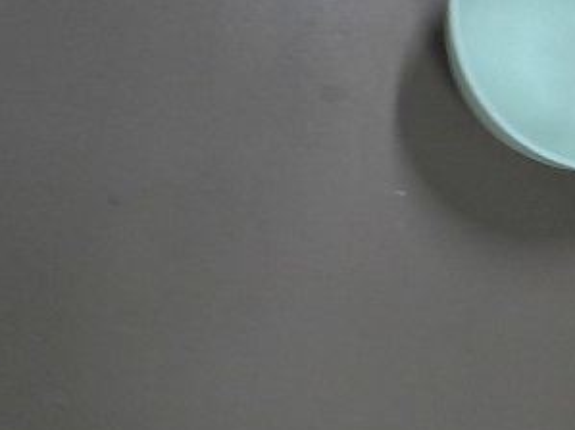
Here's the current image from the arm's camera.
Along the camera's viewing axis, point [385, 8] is 426 millimeters out.
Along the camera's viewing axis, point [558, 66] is 424 millimeters out.
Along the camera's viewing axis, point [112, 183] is 403 millimeters out.
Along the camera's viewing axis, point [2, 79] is 402 millimeters out.
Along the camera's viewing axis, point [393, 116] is 420 millimeters out.
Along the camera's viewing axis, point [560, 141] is 410 millimeters out.
